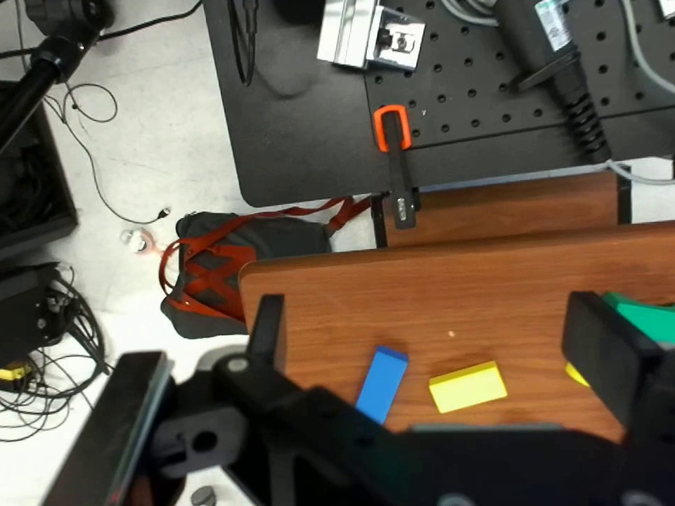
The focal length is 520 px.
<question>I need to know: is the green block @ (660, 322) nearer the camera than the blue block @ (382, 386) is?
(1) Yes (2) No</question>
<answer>1</answer>
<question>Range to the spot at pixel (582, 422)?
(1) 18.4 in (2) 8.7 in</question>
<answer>1</answer>
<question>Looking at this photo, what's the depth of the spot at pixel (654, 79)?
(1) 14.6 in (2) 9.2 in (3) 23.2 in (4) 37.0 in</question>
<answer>1</answer>
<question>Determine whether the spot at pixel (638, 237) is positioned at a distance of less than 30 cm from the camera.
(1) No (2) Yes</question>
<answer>1</answer>
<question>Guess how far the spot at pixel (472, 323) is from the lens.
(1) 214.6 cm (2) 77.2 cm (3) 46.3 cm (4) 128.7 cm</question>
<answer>3</answer>
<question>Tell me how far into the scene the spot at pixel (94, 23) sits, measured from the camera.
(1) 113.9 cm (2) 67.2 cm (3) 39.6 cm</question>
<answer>3</answer>
